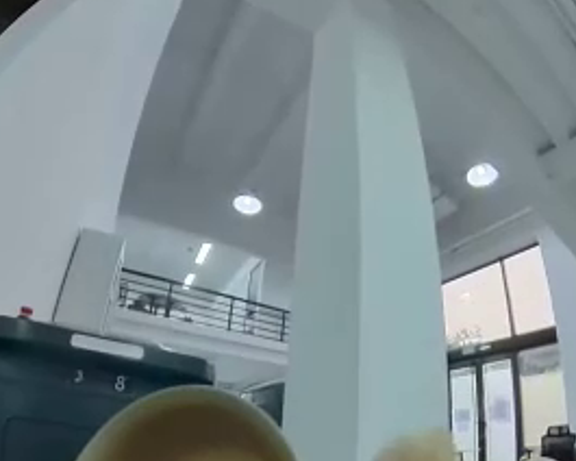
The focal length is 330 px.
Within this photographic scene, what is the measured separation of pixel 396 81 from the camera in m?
0.89

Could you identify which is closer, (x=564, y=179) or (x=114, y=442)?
(x=114, y=442)

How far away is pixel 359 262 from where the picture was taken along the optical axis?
1.625ft

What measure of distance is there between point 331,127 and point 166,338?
14.758ft

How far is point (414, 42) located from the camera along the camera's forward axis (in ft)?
4.54

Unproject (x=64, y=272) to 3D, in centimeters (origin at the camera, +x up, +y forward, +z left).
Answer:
(-15.2, 152.2, 114.0)

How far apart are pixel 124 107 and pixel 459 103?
71.47 inches

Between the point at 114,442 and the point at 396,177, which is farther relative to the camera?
the point at 396,177

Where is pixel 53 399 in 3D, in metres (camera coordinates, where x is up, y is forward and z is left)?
(-0.259, 0.451, 0.416)

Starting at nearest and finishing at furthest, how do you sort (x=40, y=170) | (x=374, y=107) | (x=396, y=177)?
(x=396, y=177), (x=374, y=107), (x=40, y=170)

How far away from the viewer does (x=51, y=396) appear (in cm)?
45.1

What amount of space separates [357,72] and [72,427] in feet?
3.11

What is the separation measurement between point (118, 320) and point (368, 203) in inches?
186.75

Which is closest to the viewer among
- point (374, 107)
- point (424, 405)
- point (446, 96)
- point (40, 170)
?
point (424, 405)

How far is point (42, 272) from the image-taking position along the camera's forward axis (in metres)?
1.18

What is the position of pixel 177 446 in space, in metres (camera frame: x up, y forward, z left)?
(-0.087, 0.113, 0.049)

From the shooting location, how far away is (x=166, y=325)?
458.5 cm

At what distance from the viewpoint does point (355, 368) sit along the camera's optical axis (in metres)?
0.41

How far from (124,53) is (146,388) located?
5.171 ft

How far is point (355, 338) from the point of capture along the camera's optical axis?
433 mm

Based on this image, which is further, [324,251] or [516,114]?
[516,114]

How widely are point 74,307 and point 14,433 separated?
1230mm

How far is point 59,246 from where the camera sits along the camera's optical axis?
54.07 inches
